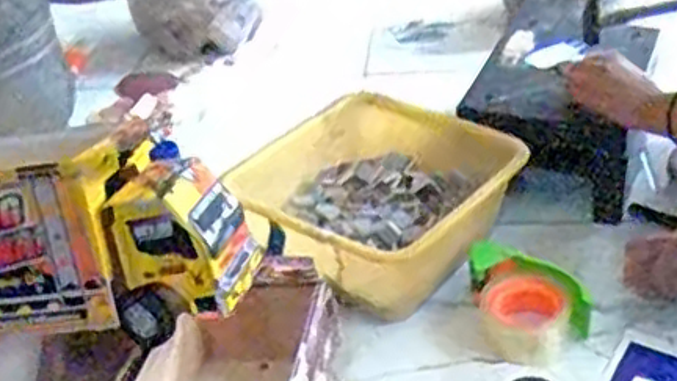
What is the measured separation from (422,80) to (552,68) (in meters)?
0.33

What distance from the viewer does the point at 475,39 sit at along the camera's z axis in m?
1.46

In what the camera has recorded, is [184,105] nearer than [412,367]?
No

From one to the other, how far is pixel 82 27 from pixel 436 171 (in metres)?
0.87

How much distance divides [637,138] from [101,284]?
0.65m

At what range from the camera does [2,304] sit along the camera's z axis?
0.73m

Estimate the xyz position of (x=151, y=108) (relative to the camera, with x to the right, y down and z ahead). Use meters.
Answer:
(-0.285, -0.124, 1.400)

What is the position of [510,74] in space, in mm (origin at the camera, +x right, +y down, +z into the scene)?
(212, -143, 1115)

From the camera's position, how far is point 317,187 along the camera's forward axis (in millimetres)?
1096

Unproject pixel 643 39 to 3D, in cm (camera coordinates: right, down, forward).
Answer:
(38.9, -19.2, 114.3)

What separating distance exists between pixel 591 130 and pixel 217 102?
61.1cm

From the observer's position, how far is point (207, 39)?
152.2cm

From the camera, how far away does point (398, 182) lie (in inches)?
43.10

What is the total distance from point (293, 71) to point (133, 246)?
0.86 metres

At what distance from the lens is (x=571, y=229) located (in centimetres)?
107.6

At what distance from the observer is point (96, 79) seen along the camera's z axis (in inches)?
59.51

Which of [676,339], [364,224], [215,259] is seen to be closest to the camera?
[215,259]

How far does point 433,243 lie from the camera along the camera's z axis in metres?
0.93

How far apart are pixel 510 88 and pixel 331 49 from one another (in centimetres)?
56.6

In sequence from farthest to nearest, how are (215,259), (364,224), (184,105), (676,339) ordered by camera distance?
(184,105) > (364,224) > (676,339) > (215,259)

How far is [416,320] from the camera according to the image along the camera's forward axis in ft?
3.21

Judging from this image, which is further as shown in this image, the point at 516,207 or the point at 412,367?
the point at 516,207
